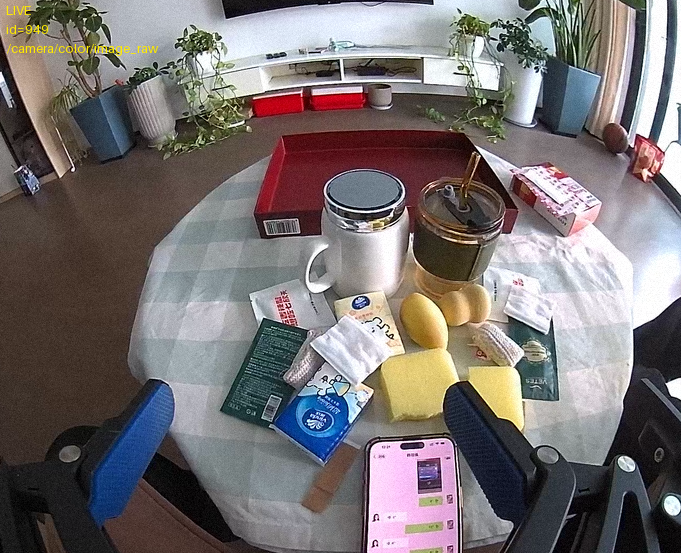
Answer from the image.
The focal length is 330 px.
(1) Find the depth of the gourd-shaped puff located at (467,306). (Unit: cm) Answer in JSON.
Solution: {"value_cm": 30.8}
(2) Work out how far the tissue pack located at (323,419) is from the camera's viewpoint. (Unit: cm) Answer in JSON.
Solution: {"value_cm": 24.4}
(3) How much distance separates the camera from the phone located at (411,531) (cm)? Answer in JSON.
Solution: {"value_cm": 18.7}
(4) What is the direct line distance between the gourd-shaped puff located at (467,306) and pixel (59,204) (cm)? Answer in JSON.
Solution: {"value_cm": 246.2}
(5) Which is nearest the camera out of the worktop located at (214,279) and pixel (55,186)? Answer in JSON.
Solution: {"value": "worktop located at (214,279)"}
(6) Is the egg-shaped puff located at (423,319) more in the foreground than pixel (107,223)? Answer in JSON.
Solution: {"value": true}
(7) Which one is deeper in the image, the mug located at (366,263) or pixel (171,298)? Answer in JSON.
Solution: {"value": "pixel (171,298)"}
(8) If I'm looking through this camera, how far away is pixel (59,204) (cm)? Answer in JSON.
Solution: {"value_cm": 160.1}
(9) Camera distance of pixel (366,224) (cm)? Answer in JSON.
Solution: {"value_cm": 27.7}
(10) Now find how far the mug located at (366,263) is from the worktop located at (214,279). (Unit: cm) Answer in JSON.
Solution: {"value_cm": 19.8}
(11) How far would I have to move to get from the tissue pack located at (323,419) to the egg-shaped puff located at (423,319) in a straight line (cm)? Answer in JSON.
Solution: {"value_cm": 12.7}
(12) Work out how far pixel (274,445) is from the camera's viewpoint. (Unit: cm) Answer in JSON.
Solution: {"value_cm": 25.3}
